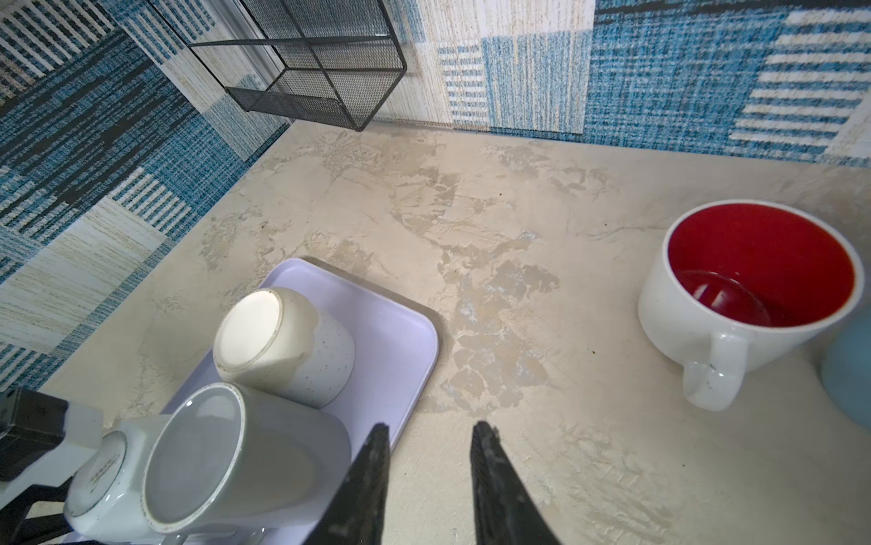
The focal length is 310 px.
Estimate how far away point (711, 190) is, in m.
0.289
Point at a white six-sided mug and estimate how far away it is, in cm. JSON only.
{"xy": [103, 475], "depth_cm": 20.0}
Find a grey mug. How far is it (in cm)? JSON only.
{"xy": [225, 457], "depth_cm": 17.7}
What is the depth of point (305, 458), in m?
0.228
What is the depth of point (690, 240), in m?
0.220
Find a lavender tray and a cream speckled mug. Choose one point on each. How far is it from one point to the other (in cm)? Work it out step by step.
Lavender tray: at (391, 339), depth ≈ 31.2 cm
Cream speckled mug: at (282, 344), depth ≈ 24.0 cm
Difference across the image ≈ 7.7 cm
Depth difference = 31.2 − 24.0 = 7.2 cm
Straight-line distance = √(difference across the image² + depth difference²) = √(7.7² + 7.2²) = 10.5 cm
